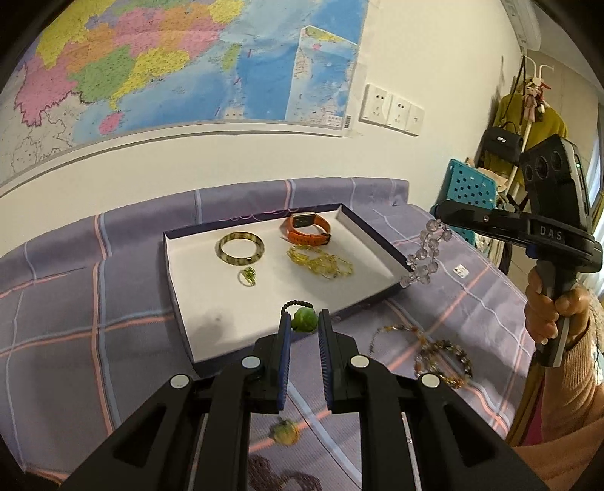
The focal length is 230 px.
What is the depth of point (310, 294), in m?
0.27
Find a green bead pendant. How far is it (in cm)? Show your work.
Location: (304, 320)
Edge pixels: (304, 332), (305, 306)
Span in the image = √((305 - 304)² + (332 - 306)²) = 26 px
Physical span ≈ 1.5 cm
Distance from the camera = focal length · physical span / span in the image = 230 · 1.5 / 26 = 13.3 cm
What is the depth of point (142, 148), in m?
0.24
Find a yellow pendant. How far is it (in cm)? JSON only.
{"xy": [286, 433], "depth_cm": 14.7}
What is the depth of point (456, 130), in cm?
64.1
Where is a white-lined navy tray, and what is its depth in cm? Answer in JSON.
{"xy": [211, 302], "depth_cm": 23.3}
